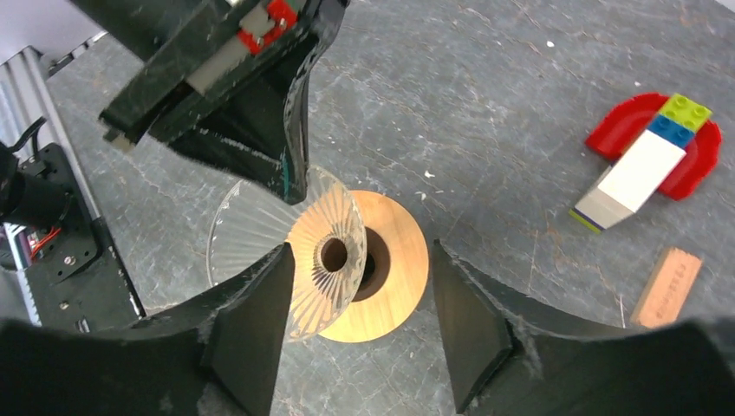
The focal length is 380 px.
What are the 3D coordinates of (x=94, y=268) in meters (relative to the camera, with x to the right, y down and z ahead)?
(-0.331, 0.072, 0.454)

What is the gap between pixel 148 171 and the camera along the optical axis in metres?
0.482

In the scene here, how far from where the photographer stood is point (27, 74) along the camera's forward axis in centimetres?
57.9

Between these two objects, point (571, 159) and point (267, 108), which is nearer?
point (267, 108)

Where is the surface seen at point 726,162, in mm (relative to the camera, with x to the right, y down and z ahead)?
(336, -44, 347)

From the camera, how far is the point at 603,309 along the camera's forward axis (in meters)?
0.334

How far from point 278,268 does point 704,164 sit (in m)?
0.388

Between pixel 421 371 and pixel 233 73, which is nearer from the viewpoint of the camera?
pixel 233 73

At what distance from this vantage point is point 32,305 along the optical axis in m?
0.457

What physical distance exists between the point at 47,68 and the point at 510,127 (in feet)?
2.331

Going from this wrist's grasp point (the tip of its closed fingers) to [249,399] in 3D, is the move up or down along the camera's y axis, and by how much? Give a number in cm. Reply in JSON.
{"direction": "down", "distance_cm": 3.0}

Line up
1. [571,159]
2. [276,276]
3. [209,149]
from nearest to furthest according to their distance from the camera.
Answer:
[276,276], [209,149], [571,159]

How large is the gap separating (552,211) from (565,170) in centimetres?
4.6

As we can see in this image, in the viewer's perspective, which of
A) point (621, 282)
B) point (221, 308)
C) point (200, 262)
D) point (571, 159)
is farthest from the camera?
point (200, 262)

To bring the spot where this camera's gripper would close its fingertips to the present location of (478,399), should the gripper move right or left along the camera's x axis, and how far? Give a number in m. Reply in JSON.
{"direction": "right", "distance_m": 0.028}

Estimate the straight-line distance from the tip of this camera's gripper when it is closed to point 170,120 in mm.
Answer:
95

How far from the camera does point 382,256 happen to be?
0.962 feet

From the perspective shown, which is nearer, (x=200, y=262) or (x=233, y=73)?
(x=233, y=73)

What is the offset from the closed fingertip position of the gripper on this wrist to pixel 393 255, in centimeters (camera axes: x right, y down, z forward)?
(2.3, 1.9, 14.2)

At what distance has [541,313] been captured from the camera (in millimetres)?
80

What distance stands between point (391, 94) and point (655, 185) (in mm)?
273

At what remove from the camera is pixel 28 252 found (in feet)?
1.599

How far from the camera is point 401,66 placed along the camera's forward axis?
447mm

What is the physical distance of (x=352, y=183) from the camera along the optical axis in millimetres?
419

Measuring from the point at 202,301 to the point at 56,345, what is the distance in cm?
5.1

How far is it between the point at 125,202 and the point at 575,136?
0.536m

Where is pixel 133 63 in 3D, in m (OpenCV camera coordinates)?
(-0.340, -0.213, 0.543)
